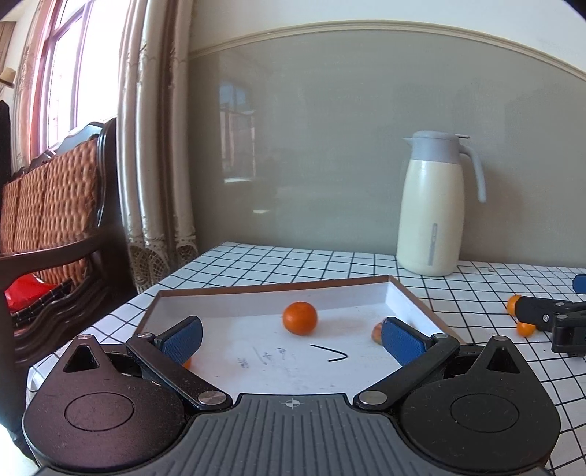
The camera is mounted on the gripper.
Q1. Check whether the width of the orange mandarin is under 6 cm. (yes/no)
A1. Yes

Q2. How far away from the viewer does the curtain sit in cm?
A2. The depth of the curtain is 58.3 cm.

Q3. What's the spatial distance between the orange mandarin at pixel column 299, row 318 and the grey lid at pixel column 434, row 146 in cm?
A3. Between the orange mandarin and the grey lid, the distance is 38.0 cm.

